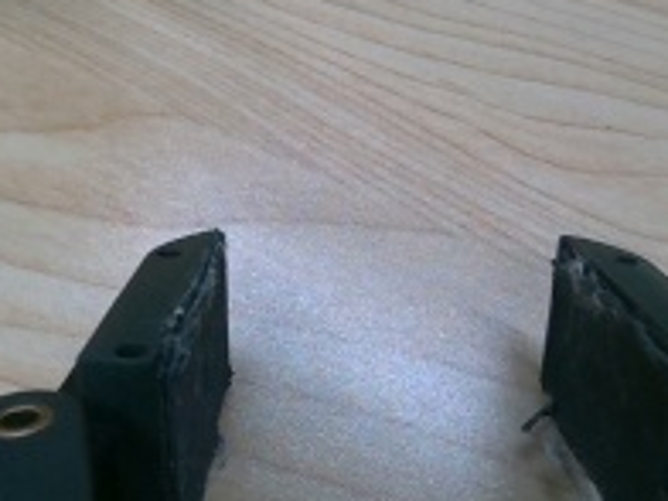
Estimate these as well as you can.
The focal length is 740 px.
how far away is the spot at [615, 165] from the camera in this shot
Roughly is fine.
=> ~13cm
How far away from the viewer does the spot at [621, 407] sit? Roughly is fine.
=> ~8cm
Camera distance of the spot at [461, 49]? Roughly is fine.
=> ~14cm
